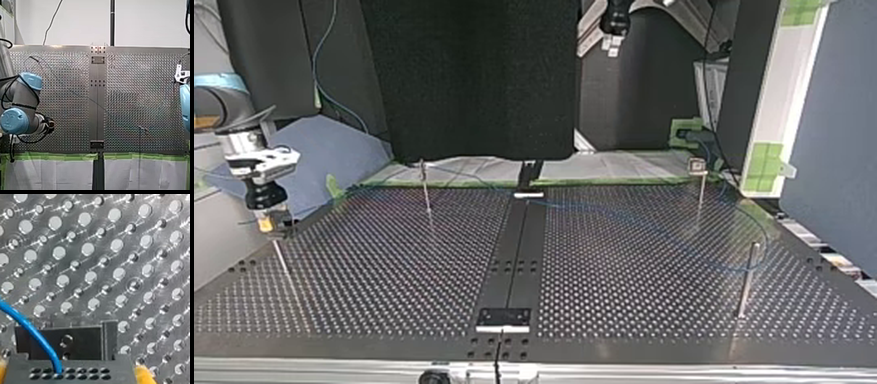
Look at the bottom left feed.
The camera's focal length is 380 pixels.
Quick sanity check: the small dark slotted holder near (68, 339) more than 6 centimetres out from the camera? Reply YES or NO. -> YES
Estimate depth: the point at (147, 236). Use centimeters. Digits only. -> 25.7
For the point at (179, 322) and the point at (50, 375), whose distance to the camera is larger? -> point at (179, 322)
How far back from the lens is the point at (139, 344) (centimeters)? Digits only. -> 27.5
Camera distance of the point at (8, 316) (centimeters)? Digits only. -> 26.4
How far is the point at (88, 300) from where the picture was taken (centimeters)? Digits only. -> 26.6
Measure the point at (179, 322) to the point at (8, 316), straight line. Use centimeters. Digits only. -> 12.3
